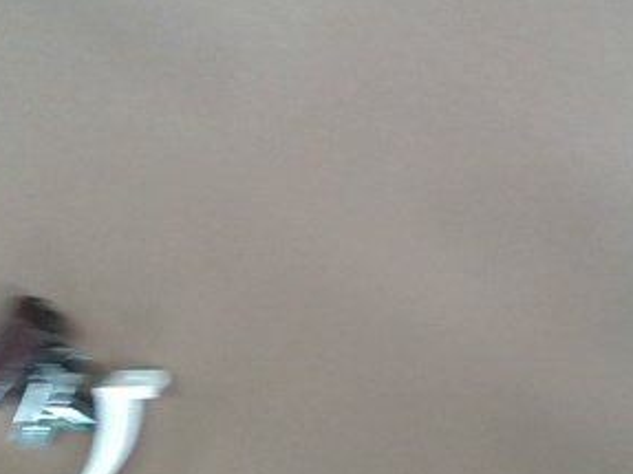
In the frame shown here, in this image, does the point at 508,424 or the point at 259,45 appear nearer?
the point at 259,45

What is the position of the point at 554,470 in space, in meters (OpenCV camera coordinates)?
(0.134, 0.131, 0.467)

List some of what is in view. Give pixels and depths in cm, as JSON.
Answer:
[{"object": "clip", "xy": [18, 360], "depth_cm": 47.2}]

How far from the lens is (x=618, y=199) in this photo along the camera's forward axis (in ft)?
1.39

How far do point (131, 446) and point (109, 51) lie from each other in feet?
0.73

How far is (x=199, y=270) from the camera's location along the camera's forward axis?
46.8cm

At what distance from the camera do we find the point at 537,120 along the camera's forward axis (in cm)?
42.0

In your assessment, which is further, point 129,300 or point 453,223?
point 129,300

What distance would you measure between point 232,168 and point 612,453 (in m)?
0.26

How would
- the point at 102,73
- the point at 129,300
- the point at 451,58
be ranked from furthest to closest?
the point at 129,300 > the point at 102,73 > the point at 451,58

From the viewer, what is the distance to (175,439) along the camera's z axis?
0.50 m

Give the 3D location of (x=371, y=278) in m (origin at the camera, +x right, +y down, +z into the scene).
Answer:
(0.030, 0.022, 0.455)

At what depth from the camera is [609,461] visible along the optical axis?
1.510 ft

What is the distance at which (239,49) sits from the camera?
435 mm

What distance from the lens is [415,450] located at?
1.563 feet

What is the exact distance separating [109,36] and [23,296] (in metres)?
0.15

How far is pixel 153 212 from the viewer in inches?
18.27

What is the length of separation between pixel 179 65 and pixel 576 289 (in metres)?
0.23
